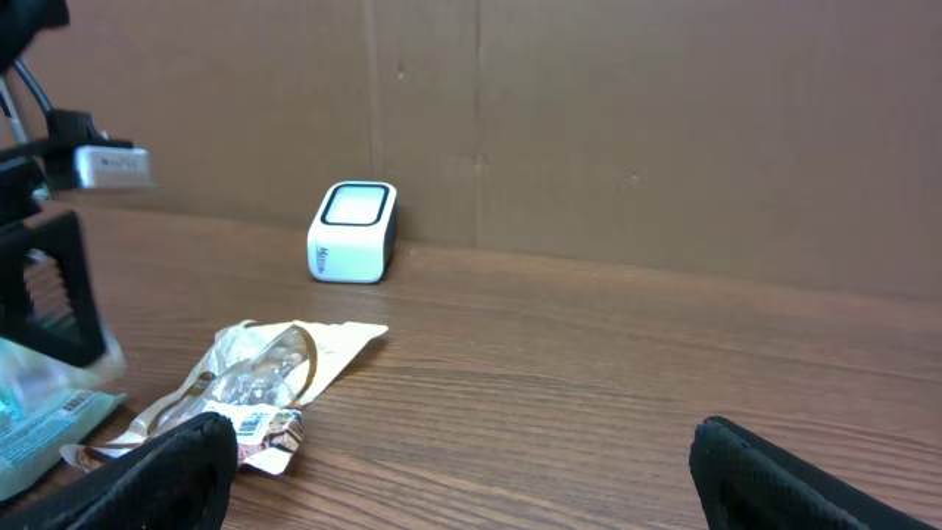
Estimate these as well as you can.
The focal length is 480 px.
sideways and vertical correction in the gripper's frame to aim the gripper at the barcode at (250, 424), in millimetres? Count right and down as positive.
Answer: [-139, 148]
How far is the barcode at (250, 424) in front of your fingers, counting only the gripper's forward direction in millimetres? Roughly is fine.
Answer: 160
